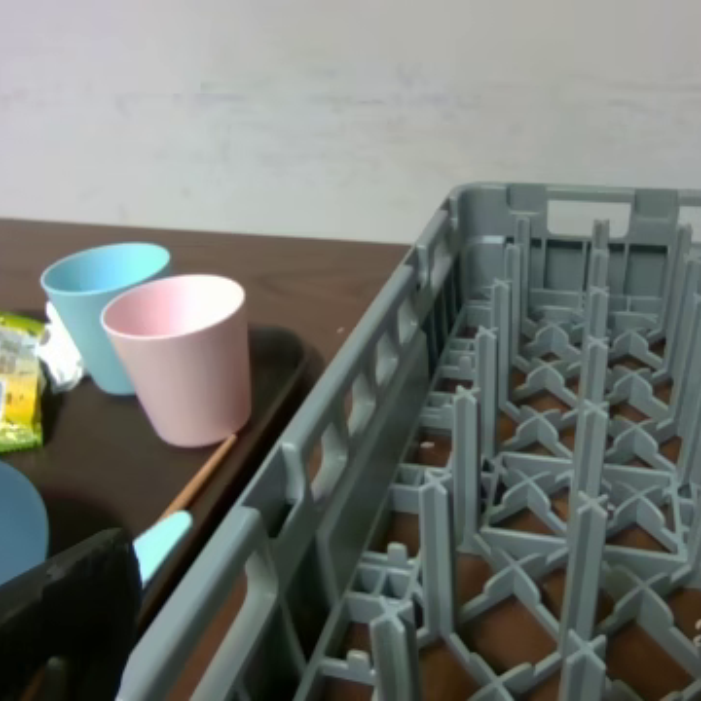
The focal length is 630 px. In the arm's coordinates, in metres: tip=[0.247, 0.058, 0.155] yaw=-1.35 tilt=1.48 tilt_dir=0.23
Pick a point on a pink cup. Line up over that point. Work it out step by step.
Pink cup: at (197, 351)
Where the gripper would land: below the picture
Error right in the picture ~ -0.138 m
Error up in the picture ~ 0.223 m
Picture right, in the arm's axes = (cos(yaw), sin(yaw)) = (cos(-1.35), sin(-1.35)) = (0.219, -0.976)
Picture up, in the arm's axes = (-sin(yaw), cos(yaw)) = (0.976, 0.219)
Move = error right * picture right + error up * picture up = -0.138 * (0.219, -0.976) + 0.223 * (0.976, 0.219) = (0.187, 0.184) m
Target = tip + move = (0.247, 0.058) + (0.187, 0.184) = (0.434, 0.242) m
Distance to move = sqrt(0.187**2 + 0.184**2) = 0.262 m
Lined up before the move (within 0.02 m)? 0.262 >= 0.02, so no
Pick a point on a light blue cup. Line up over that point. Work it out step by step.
Light blue cup: at (102, 271)
Where the gripper would land: below the picture
Error right in the picture ~ -0.236 m
Error up in the picture ~ 0.323 m
Picture right, in the arm's axes = (cos(yaw), sin(yaw)) = (cos(-1.35), sin(-1.35)) = (0.219, -0.976)
Picture up, in the arm's axes = (-sin(yaw), cos(yaw)) = (0.976, 0.219)
Move = error right * picture right + error up * picture up = -0.236 * (0.219, -0.976) + 0.323 * (0.976, 0.219) = (0.264, 0.301) m
Target = tip + move = (0.247, 0.058) + (0.264, 0.301) = (0.511, 0.359) m
Distance to move = sqrt(0.264**2 + 0.301**2) = 0.400 m
Lined up before the move (within 0.02 m)? 0.400 >= 0.02, so no
